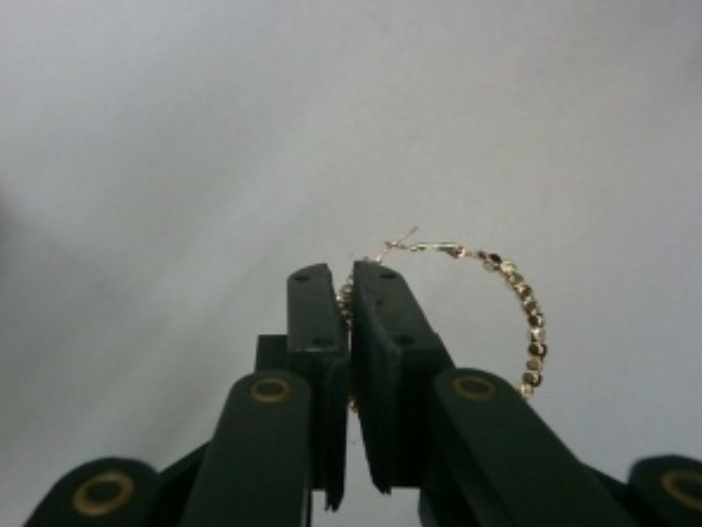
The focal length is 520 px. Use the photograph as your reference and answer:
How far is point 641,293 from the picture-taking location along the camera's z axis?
181 mm

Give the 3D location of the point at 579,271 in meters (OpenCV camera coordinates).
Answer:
(0.076, 0.003, 0.182)

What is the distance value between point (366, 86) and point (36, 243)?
13.2 centimetres

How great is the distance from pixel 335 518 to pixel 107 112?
0.162 meters

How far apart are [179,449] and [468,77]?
16.8 centimetres

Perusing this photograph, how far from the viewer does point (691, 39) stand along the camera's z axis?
0.213m

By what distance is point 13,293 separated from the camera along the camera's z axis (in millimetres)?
163

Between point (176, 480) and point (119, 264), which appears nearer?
point (176, 480)

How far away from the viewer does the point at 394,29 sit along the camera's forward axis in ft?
0.674

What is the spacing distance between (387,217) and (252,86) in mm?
72

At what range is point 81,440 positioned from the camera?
15.2 centimetres

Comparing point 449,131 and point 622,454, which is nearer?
point 622,454

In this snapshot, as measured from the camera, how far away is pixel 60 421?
0.501 ft

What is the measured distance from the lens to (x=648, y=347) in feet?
0.577

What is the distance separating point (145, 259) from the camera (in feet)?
0.560

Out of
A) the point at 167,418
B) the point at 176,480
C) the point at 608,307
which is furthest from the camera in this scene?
the point at 608,307

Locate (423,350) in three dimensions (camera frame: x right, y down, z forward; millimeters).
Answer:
(11, 13, 78)
